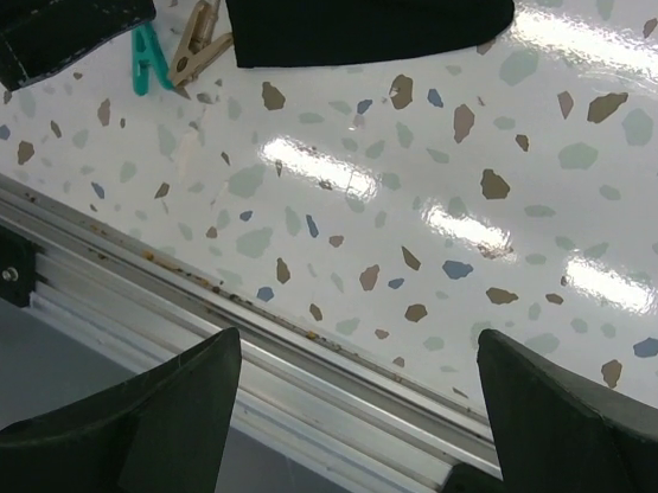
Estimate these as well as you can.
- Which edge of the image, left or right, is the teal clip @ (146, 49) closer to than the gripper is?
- left
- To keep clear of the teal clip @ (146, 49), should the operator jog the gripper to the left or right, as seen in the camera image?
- right
